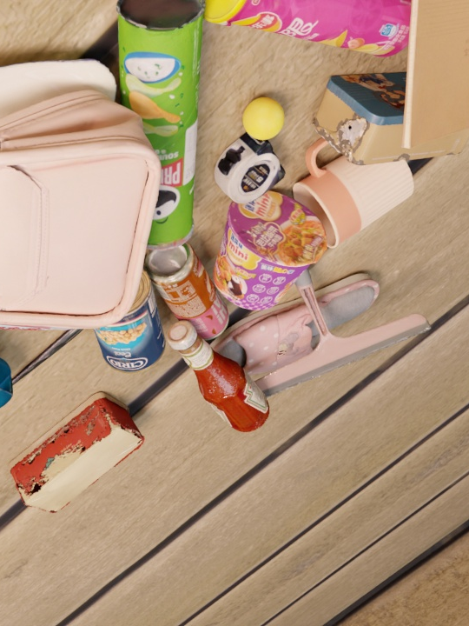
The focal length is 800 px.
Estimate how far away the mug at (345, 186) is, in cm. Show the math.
Endpoints: (321, 221), (407, 161)
True size ≈ 11.7 cm
Apparent size = sqrt((407 - 321)^2 + (221 - 161)^2) = 105 px
Distance = focal length * true size / apparent size = 800 * 11.7 / 105 = 89.1 cm
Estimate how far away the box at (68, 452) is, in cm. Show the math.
Endpoints: (20, 498), (128, 412)
True size ≈ 18.0 cm
Apparent size = sqrt((128 - 20)^2 + (498 - 412)^2) = 138 px
Distance = focal length * true size / apparent size = 800 * 18.0 / 138 = 104.3 cm
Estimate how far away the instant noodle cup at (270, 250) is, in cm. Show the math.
Endpoints: (268, 191), (268, 308)
True size ≈ 13.0 cm
Apparent size = 308 - 191 = 117 px
Distance = focal length * true size / apparent size = 800 * 13.0 / 117 = 88.9 cm
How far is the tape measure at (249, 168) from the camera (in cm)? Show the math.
Endpoints: (218, 186), (271, 143)
True size ≈ 7.0 cm
Apparent size = sqrt((271 - 218)^2 + (186 - 143)^2) = 68 px
Distance = focal length * true size / apparent size = 800 * 7.0 / 68 = 82.4 cm
